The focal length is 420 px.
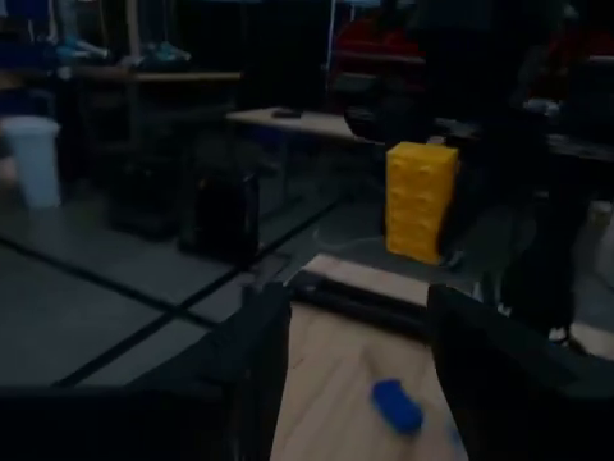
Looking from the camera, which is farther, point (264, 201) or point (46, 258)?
point (264, 201)

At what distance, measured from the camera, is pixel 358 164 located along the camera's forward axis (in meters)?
3.86

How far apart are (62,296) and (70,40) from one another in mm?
2372

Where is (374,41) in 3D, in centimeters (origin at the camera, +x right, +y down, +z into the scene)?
(56.1, -156.7, 341.3)

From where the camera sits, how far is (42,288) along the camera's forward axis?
7.275 ft

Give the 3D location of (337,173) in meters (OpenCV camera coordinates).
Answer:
(0.290, -0.540, 3.925)

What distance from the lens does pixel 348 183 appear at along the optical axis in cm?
388.3

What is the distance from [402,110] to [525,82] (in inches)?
2.83

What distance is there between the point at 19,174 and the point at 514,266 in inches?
135.80

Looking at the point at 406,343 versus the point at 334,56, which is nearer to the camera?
the point at 406,343

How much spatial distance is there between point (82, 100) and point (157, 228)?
1.33 metres

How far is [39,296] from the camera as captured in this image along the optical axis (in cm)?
215.4

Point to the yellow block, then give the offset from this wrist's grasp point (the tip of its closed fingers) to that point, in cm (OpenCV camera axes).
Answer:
[422,200], offset (4.6, -3.6, 10.6)

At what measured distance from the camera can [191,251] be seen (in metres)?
2.67

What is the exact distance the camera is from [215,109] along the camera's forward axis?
373.2 centimetres

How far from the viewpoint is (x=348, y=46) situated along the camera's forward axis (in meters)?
3.49

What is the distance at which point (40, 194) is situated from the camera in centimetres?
313.1

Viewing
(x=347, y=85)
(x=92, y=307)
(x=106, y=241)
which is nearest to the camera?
(x=347, y=85)
